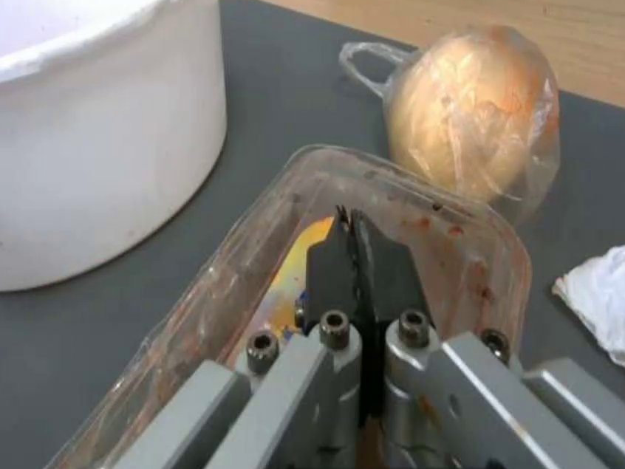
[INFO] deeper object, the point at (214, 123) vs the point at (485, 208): the point at (214, 123)
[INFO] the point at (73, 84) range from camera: 5.5 in
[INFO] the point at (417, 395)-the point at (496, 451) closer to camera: the point at (496, 451)
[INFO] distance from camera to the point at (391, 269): 4.3 in
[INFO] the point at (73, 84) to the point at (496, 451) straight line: 6.5 in
